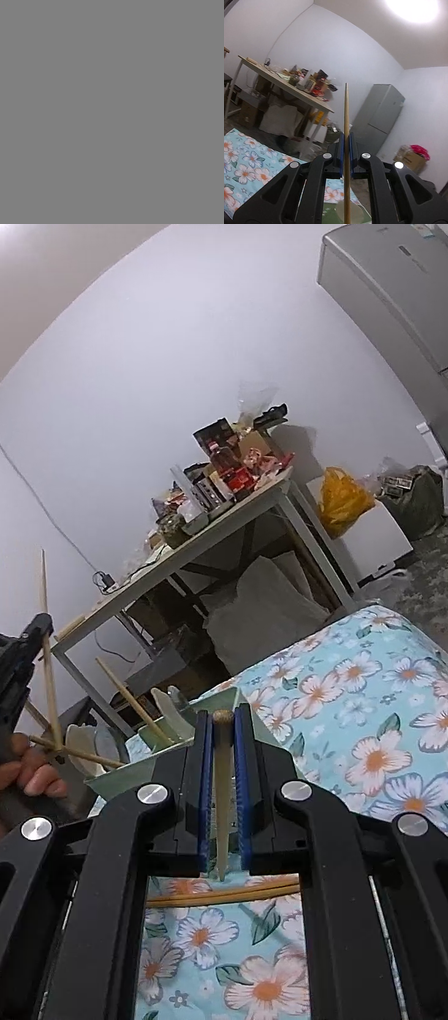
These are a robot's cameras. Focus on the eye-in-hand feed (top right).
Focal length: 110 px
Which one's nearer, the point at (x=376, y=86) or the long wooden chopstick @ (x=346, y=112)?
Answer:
the long wooden chopstick @ (x=346, y=112)
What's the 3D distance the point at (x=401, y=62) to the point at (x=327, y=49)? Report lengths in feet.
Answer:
6.9 ft
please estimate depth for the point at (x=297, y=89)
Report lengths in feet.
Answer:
3.7 ft
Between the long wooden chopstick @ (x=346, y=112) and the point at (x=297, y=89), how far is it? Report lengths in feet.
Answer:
3.6 ft
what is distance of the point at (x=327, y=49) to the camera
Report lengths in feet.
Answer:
6.6 ft
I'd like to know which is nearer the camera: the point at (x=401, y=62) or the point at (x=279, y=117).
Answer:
the point at (x=279, y=117)
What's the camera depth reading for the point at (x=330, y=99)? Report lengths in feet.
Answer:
7.4 ft
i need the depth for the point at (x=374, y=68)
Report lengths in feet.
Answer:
7.7 ft
